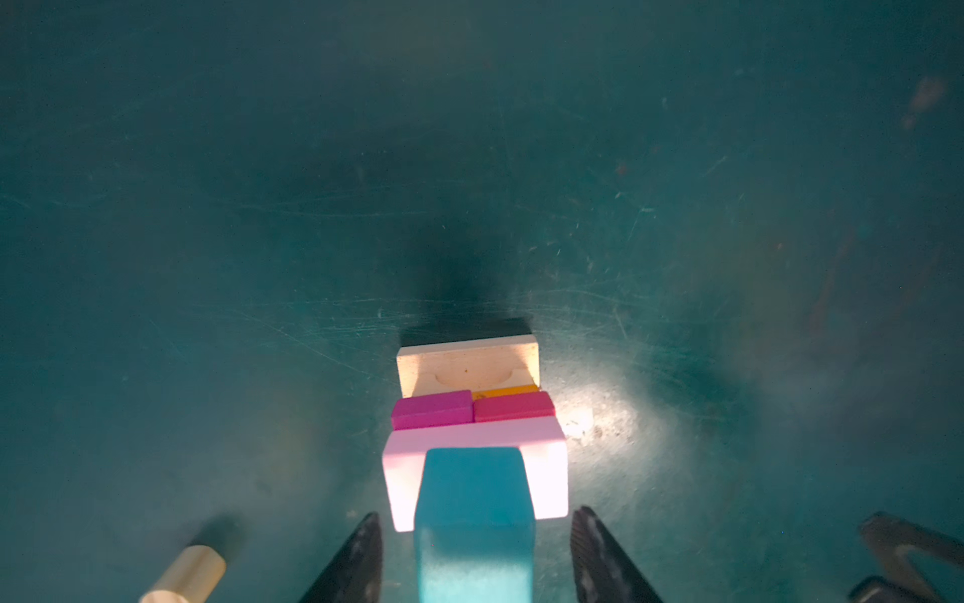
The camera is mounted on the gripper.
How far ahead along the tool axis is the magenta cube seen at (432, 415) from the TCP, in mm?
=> 37 mm
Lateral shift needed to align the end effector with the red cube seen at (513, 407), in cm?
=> 1.6 cm right
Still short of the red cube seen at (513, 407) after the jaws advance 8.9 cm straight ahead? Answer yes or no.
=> no
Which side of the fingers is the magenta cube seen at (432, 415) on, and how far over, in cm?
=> 1.5 cm left
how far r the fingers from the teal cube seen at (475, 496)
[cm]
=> 0.9 cm
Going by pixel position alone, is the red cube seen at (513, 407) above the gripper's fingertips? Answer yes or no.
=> yes
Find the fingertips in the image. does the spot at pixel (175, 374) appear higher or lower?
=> higher
